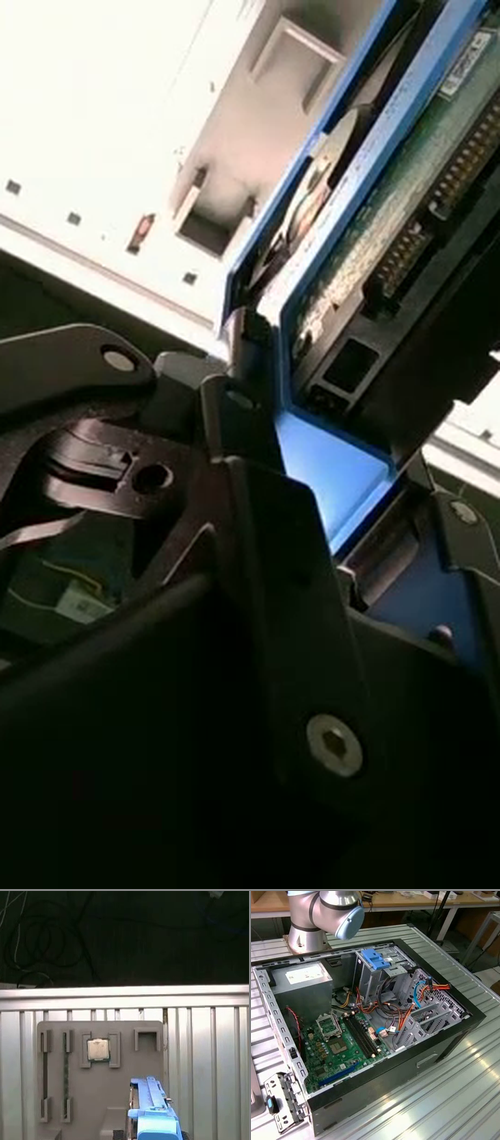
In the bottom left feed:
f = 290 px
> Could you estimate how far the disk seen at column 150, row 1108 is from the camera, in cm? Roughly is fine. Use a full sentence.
The disk seen at column 150, row 1108 is at a depth of 15 centimeters.
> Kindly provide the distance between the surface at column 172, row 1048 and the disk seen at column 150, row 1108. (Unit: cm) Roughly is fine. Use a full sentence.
distance from the surface at column 172, row 1048 to the disk seen at column 150, row 1108 is roughly 33 centimeters
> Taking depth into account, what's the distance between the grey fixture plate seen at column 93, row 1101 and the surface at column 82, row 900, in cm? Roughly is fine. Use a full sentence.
In the real scene, the grey fixture plate seen at column 93, row 1101 and the surface at column 82, row 900 are separated by 114 centimeters, point to point.
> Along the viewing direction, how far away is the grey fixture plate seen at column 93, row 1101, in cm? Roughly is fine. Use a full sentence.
The z-distance from the camera to the grey fixture plate seen at column 93, row 1101 is 46 centimeters.
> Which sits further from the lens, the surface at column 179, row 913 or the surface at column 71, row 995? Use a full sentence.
Between the surface at column 179, row 913 and the surface at column 71, row 995, the one that lies farther from the camera is the surface at column 179, row 913.
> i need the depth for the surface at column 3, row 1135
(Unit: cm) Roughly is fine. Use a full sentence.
Seen from the camera, the surface at column 3, row 1135 lies at a depth of 48 centimeters.
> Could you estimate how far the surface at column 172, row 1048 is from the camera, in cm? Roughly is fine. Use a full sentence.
The distance between the lens and the surface at column 172, row 1048 is 47 centimeters.
